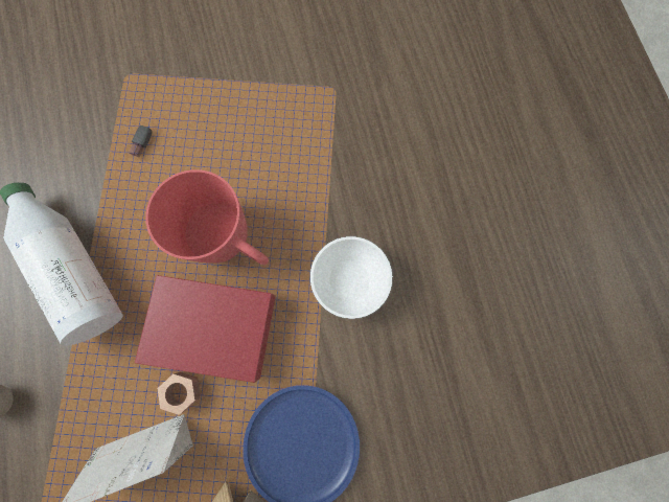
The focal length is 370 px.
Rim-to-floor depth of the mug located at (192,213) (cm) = 8.0
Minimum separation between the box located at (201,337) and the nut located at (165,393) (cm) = 0.7
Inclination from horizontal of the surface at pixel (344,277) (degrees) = 0
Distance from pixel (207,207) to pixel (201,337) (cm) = 16.4
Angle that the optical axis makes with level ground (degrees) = 79
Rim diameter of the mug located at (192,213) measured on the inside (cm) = 9.3
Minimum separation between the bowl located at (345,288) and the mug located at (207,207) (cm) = 4.9
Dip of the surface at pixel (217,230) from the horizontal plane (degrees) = 0
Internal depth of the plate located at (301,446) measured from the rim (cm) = 0.7
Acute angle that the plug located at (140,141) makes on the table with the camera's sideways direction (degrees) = 73
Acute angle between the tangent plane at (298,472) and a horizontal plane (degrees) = 0
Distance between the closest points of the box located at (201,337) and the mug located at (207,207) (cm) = 2.2
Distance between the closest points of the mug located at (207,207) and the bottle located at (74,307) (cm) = 9.0
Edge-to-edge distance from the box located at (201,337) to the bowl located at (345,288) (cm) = 4.6
